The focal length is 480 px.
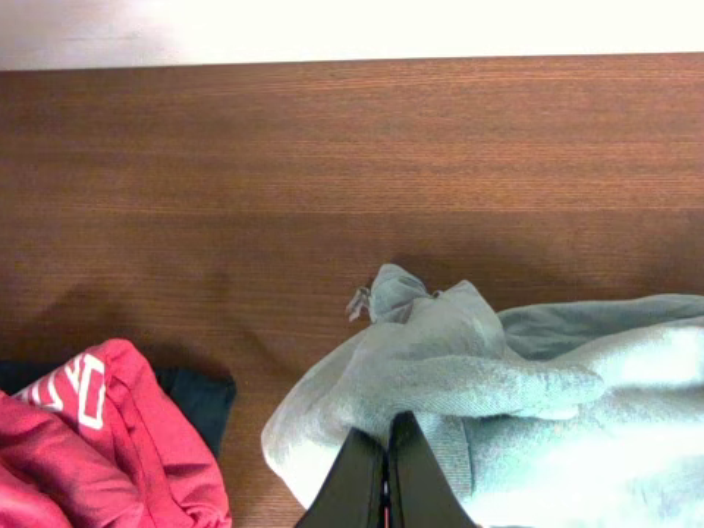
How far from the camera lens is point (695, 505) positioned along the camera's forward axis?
24.6cm

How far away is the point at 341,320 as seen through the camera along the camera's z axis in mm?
381

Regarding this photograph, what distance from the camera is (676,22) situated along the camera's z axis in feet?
1.175

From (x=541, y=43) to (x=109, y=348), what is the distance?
1.350 ft

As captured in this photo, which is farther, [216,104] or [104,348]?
[216,104]

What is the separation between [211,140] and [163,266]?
119 millimetres

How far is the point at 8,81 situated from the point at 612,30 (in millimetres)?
554

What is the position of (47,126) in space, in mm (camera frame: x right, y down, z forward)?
(-281, -127, 464)

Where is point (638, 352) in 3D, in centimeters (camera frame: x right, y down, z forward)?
(17.2, 5.3, 27.1)

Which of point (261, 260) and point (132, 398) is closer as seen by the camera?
point (132, 398)

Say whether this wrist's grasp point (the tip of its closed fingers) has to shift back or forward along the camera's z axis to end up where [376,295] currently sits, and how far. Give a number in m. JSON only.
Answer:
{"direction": "forward", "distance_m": 0.272}

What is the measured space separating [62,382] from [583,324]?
1.175ft

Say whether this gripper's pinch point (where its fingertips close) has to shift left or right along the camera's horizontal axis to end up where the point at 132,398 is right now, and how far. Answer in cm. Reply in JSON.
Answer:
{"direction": "left", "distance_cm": 15.3}

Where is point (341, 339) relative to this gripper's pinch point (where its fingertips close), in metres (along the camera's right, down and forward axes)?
(-0.015, 0.025, 0.282)

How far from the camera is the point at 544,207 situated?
378 millimetres

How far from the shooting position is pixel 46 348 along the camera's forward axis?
16.20 inches

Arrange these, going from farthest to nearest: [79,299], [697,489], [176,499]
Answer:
1. [79,299]
2. [176,499]
3. [697,489]

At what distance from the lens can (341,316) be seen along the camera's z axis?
38.2cm

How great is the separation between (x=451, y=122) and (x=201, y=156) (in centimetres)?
22.2

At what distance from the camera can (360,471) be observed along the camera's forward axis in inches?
2.69

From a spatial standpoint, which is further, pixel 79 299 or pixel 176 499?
pixel 79 299

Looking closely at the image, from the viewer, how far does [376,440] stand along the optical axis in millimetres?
78

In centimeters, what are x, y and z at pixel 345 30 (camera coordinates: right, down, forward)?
(-0.5, -19.6, 39.9)

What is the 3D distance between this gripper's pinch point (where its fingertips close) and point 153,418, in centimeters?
27.9

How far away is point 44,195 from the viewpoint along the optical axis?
1.467 ft

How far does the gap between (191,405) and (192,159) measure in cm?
21.4

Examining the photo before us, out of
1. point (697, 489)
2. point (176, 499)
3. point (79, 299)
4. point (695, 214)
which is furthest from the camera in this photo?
point (79, 299)
